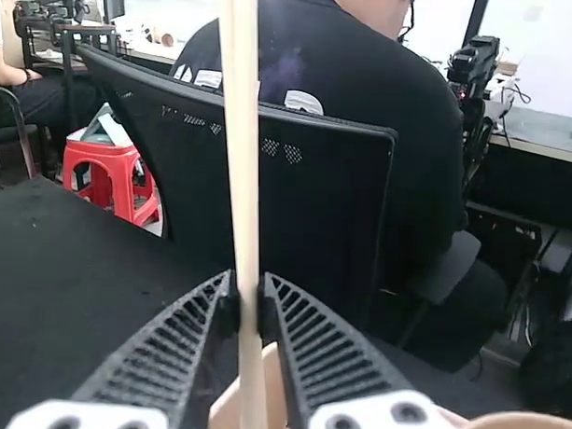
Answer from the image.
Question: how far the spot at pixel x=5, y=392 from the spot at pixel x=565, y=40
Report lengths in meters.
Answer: I get 1.65 metres.

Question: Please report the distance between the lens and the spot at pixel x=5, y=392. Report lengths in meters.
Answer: About 0.32 metres.

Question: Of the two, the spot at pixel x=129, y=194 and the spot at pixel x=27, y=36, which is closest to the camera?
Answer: Pretty sure it's the spot at pixel x=129, y=194.

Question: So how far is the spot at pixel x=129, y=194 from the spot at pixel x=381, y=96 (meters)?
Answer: Best guess: 1.03 metres.

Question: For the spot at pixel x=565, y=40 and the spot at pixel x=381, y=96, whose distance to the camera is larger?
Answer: I'd go with the spot at pixel x=565, y=40.

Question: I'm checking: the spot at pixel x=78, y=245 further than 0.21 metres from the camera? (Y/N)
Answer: Y

